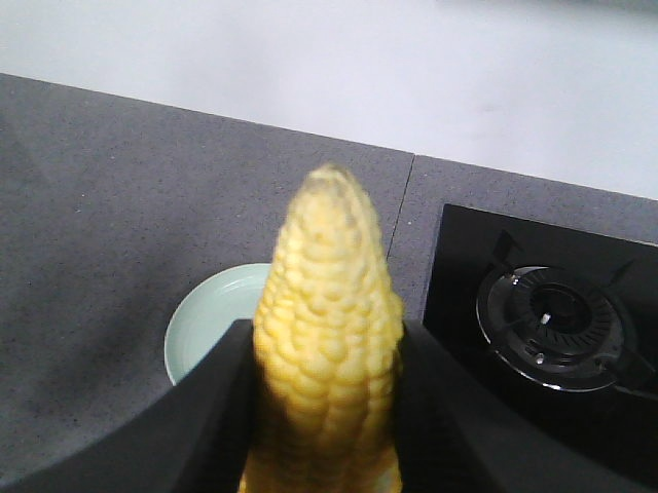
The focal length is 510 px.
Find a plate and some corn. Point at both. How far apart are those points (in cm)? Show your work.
Plate: pixel (227, 297), depth ≈ 62.2 cm
Corn: pixel (327, 320), depth ≈ 9.6 cm
Gap across the image ≈ 13.7 cm
Depth gap = 62.2 - 9.6 = 52.6 cm
Total distance = √(gap across the image² + depth gap²) = √(13.7² + 52.6²) = 54.4 cm
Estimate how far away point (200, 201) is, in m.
0.75
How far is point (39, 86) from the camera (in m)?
0.94
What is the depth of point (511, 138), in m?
0.76
